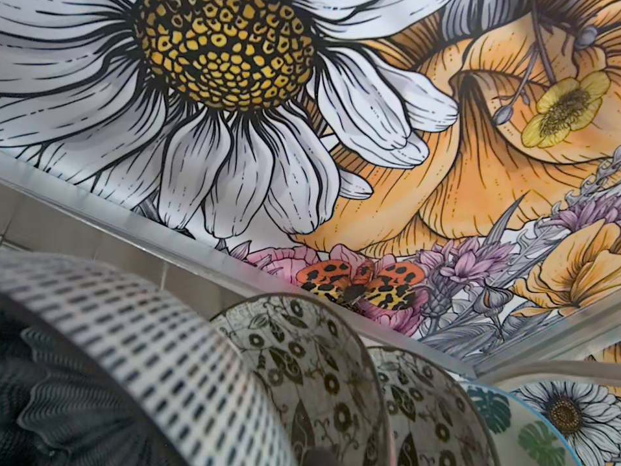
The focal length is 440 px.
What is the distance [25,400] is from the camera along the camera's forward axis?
114 mm

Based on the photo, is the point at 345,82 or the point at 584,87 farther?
the point at 584,87

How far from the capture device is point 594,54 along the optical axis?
307mm

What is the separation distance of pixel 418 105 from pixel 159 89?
0.571ft

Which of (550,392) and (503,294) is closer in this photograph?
(503,294)

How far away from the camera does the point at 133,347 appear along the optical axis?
6.0 centimetres

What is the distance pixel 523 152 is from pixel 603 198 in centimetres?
12.7

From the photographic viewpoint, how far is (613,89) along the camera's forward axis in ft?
1.091

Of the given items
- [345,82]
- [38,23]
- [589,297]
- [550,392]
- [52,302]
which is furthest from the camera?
[550,392]

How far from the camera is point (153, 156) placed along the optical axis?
0.971ft

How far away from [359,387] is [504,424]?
0.469 feet

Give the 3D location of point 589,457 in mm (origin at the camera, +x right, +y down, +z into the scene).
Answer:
(343, 259, 559)

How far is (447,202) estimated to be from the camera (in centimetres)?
38.7

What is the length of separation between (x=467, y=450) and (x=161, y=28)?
0.838 ft

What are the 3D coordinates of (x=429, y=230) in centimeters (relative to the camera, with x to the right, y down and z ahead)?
(11.0, -0.2, 41.1)

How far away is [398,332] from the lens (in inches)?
21.44

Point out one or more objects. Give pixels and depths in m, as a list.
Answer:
- bowls [441,439]: 0.230 m
- geometric bowl [57,420]: 0.117 m

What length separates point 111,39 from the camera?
0.774ft
